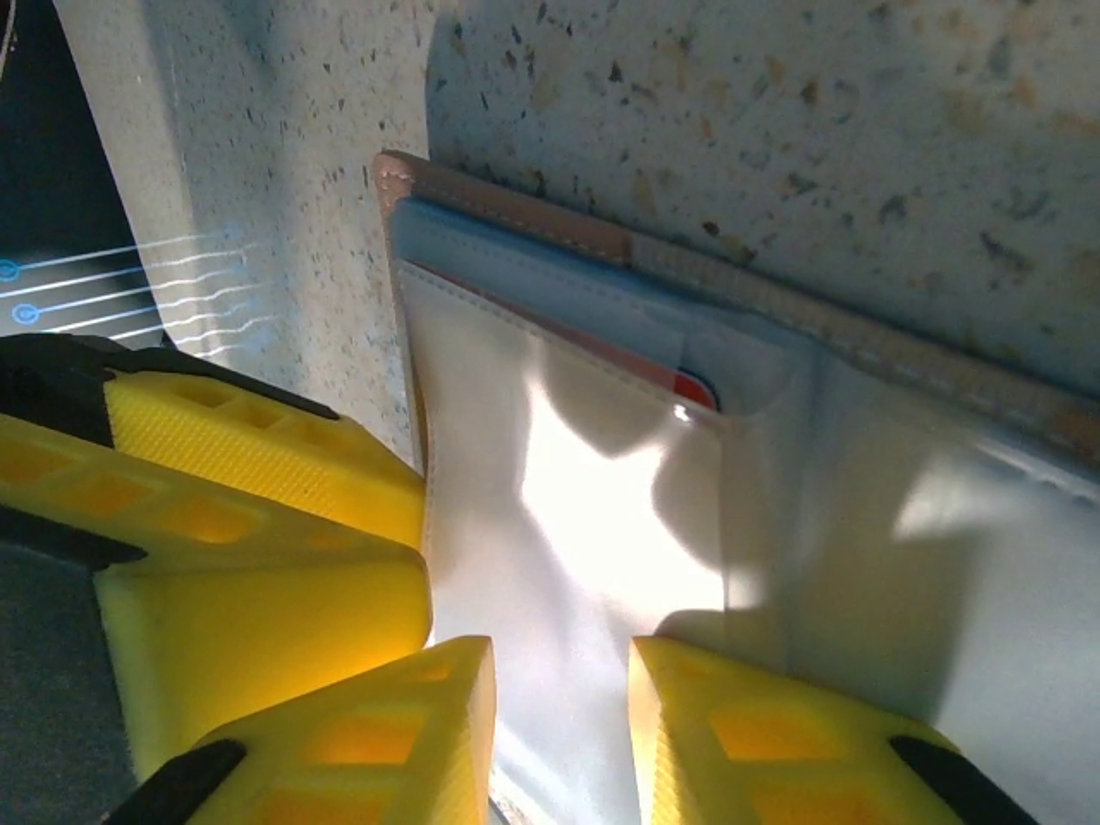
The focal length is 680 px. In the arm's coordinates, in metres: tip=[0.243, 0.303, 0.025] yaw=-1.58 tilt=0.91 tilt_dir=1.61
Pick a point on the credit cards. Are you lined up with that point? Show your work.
Credit cards: pixel (696, 384)
Going straight down, the gripper lands at: (623, 631)
Gap right in the image ≈ 0.009 m
Gap up in the image ≈ 0.043 m
Image right, in the arm's axes = (cos(yaw), sin(yaw)) = (cos(-1.58), sin(-1.58)) = (-0.009, -1.000)
Image up, in the arm's axes = (-sin(yaw), cos(yaw)) = (1.000, -0.009)
Move = gap right × image right + gap up × image up = 0.009 × (-0.009, -1.000) + 0.043 × (1.000, -0.009) = (0.043, -0.009) m
New position = tip + move = (0.243, 0.303) + (0.043, -0.009) = (0.286, 0.294) m
Distance to move = √(0.043² + (-0.009)²) = 0.044 m
Lined up (within 0.02 m)? 0.044 ≥ 0.02, so no
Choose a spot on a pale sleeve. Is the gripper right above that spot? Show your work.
Pale sleeve: pixel (585, 499)
Going straight down, the gripper lands at: (623, 631)
Gap right in the image ≈ -0.008 m
Gap up in the image ≈ 0.020 m
Image right, in the arm's axes = (cos(yaw), sin(yaw)) = (cos(-1.58), sin(-1.58)) = (-0.009, -1.000)
Image up, in the arm's axes = (-sin(yaw), cos(yaw)) = (1.000, -0.009)
Move = gap right × image right + gap up × image up = -0.008 × (-0.009, -1.000) + 0.020 × (1.000, -0.009) = (0.020, 0.008) m
New position = tip + move = (0.243, 0.303) + (0.020, 0.008) = (0.263, 0.311) m
Distance to move = √(0.020² + 0.008²) = 0.022 m
Lined up (within 0.02 m)? 0.022 ≥ 0.02, so no
